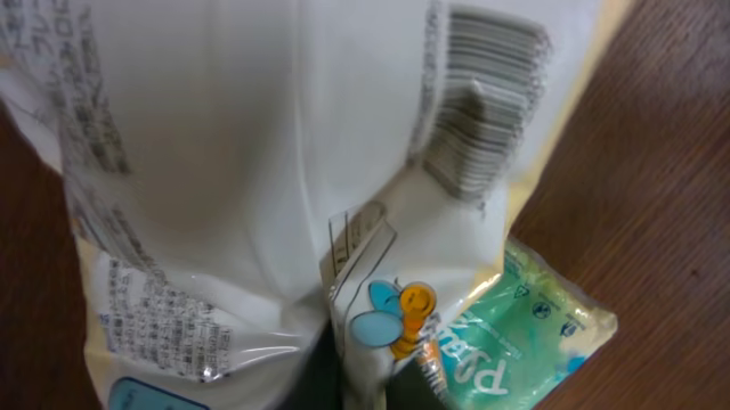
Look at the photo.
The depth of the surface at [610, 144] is 0.116 meters.
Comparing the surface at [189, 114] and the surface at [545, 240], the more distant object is the surface at [545, 240].
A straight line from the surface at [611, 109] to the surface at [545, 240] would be 0.046 meters long.
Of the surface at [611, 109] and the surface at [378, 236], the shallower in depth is the surface at [378, 236].
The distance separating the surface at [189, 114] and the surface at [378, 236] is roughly 0.053 meters.
